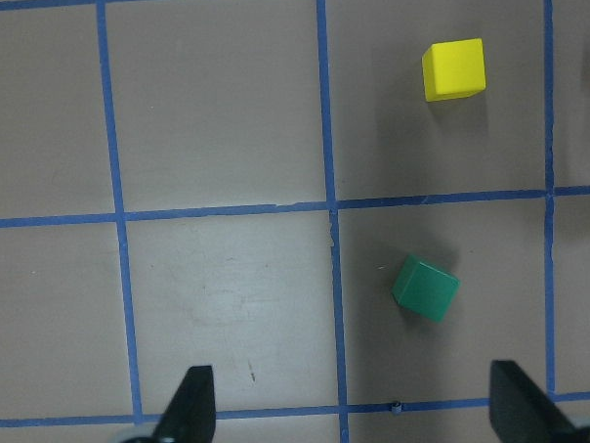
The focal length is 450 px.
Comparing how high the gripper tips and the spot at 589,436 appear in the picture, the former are higher.
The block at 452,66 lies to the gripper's right.
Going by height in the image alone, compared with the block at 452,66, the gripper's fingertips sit lower.
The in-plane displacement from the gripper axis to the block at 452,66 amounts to 121 millimeters right and 165 millimeters up.
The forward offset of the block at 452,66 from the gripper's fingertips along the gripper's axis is 303 millimeters.
